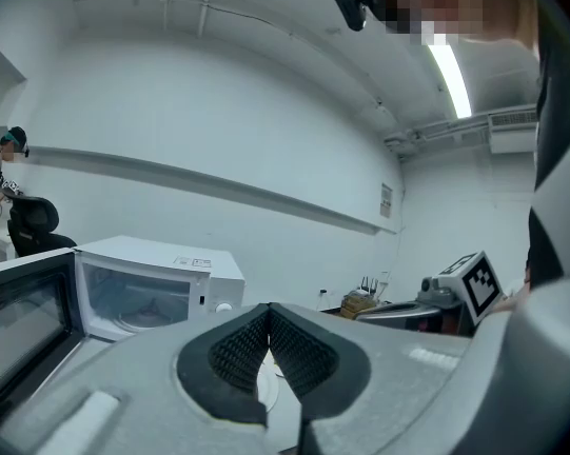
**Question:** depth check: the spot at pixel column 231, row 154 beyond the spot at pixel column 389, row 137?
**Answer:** Nope

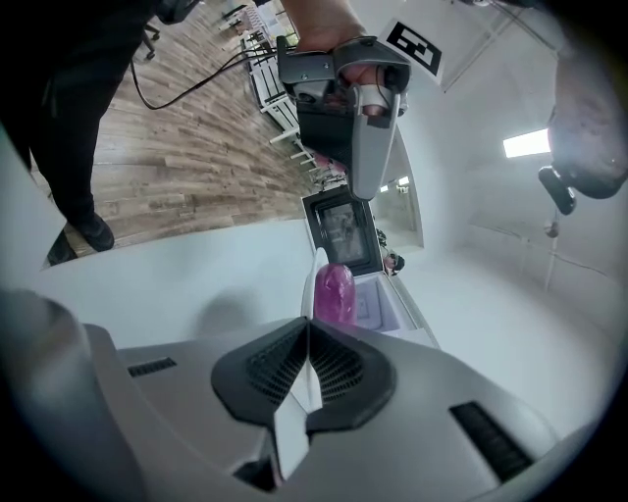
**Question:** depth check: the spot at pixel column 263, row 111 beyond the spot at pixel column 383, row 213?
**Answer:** Nope

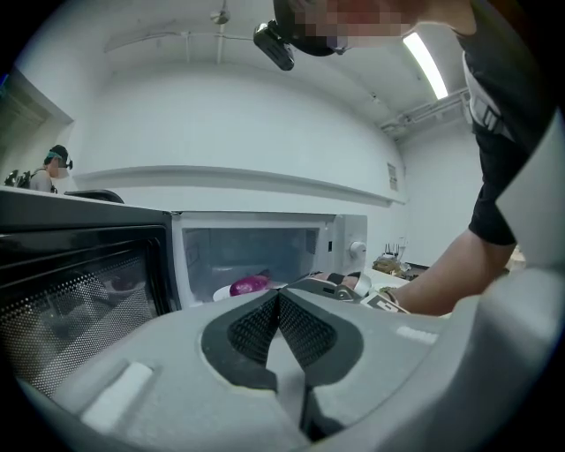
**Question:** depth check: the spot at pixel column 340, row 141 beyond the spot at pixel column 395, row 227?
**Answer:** Nope

